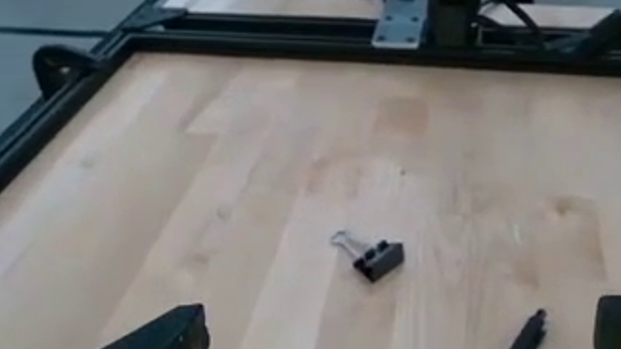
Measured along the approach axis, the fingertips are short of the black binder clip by 11.7 in.
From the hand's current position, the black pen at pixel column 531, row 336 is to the right.
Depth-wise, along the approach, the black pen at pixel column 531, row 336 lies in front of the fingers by 9.3 in.
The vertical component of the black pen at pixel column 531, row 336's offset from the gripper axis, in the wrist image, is 5.8 in down.
